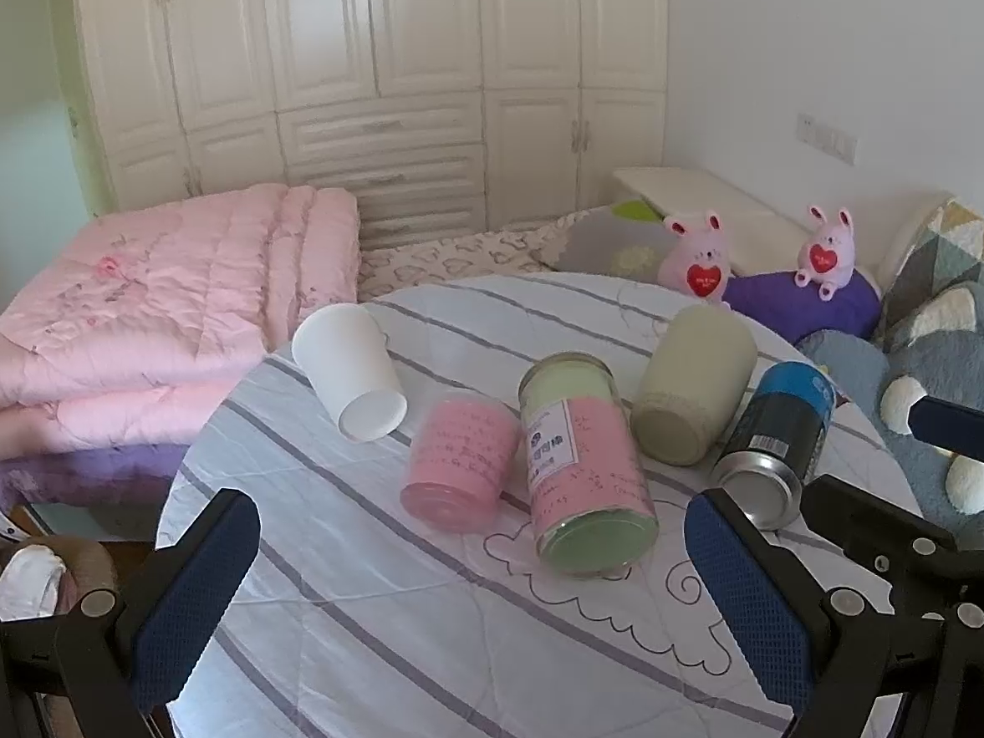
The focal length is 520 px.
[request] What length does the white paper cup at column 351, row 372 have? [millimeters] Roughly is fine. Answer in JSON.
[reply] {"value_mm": 104}
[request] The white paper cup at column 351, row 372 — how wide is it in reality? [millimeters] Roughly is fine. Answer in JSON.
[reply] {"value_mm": 60}
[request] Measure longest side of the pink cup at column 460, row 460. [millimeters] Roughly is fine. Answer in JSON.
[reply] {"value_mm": 84}
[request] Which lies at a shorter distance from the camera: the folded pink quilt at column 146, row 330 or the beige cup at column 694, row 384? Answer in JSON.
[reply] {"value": "beige cup"}
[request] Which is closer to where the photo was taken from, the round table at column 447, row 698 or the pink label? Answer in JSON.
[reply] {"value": "round table"}
